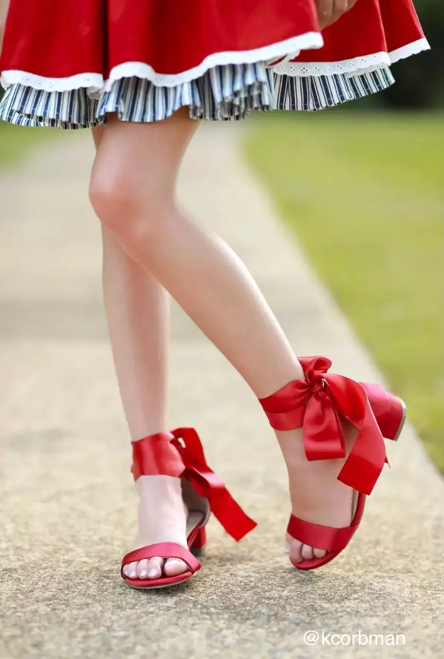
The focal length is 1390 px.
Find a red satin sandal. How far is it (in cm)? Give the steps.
Location: (328, 440)
Edge pixels: (326, 358), (334, 556)
Apparent size = √((334 - 326)² + (556 - 358)²) = 198 px
Actual size ≈ 24.5 cm
Distance from the camera = focal length · actual size / apparent size = 1390 · 24.5 / 198 = 172.0 cm
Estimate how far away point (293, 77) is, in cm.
178.5
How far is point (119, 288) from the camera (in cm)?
177.9
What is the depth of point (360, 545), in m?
1.871
